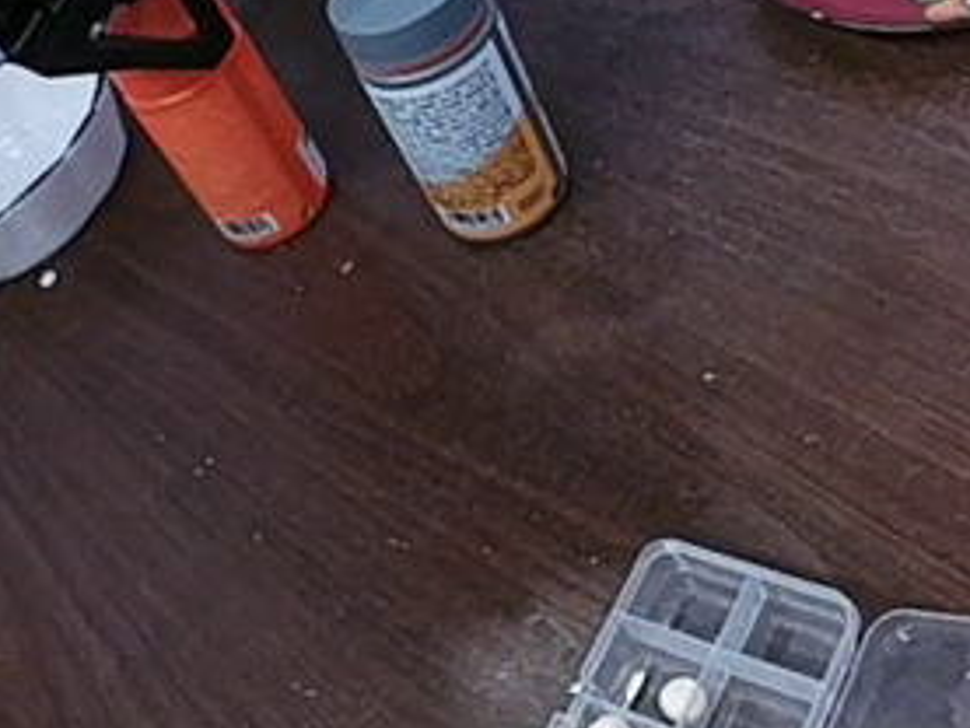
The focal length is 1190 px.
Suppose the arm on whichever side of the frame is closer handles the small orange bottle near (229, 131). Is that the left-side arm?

Yes.

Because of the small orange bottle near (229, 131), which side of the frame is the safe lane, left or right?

Right.

